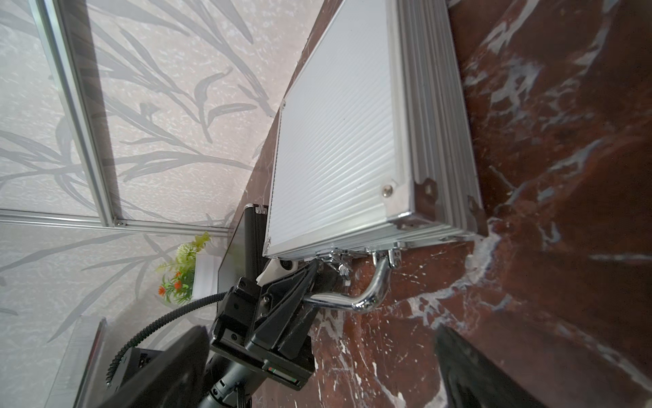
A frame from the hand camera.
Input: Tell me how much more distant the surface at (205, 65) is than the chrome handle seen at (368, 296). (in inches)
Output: by 12.3 inches
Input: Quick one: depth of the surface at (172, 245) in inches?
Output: Estimated at 34.9 inches.
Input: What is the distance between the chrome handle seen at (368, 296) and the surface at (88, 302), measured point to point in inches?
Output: Best guess: 36.8 inches.
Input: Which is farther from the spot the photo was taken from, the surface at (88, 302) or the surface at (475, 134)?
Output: The surface at (88, 302) is the more distant one.
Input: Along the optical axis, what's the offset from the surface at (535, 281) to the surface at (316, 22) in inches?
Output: By about 11.3 inches.
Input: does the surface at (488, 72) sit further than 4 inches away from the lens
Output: yep
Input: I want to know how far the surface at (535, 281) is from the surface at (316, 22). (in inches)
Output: Looks like 18.2 inches.
